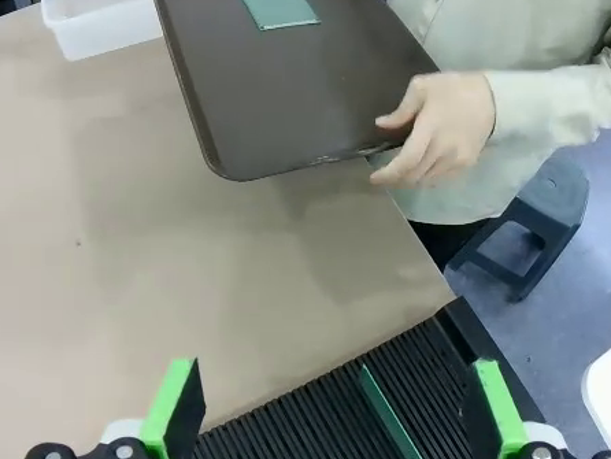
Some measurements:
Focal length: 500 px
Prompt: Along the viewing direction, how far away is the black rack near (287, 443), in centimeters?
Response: 46.7 centimeters

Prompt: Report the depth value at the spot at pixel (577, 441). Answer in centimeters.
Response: 133.2 centimeters

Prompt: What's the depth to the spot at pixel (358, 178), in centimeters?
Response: 67.8 centimeters

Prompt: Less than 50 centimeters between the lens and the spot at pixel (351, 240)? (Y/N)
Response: N

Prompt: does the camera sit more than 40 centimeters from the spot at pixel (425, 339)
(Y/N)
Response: Y

